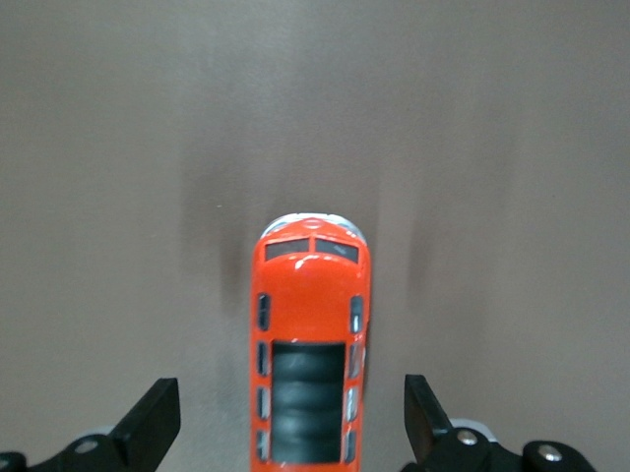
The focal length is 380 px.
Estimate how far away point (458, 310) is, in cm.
19.4
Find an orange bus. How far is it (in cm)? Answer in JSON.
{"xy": [309, 322], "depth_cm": 14.0}
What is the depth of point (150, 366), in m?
0.195
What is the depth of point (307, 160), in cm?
18.2
